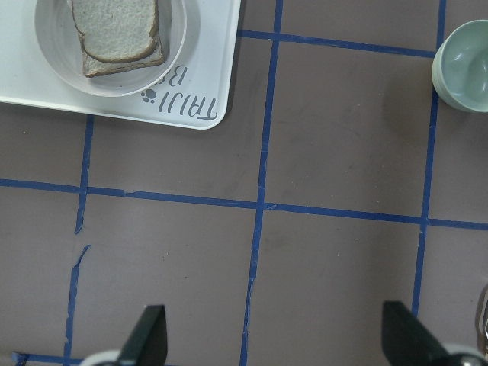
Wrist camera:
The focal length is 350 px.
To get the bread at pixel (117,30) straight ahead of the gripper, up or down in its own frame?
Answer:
In the gripper's frame, the vertical direction toward the bread at pixel (117,30) is up.
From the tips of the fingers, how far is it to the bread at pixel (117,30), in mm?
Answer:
Distance from the claw tips to the bread at pixel (117,30) is estimated at 420 millimeters.
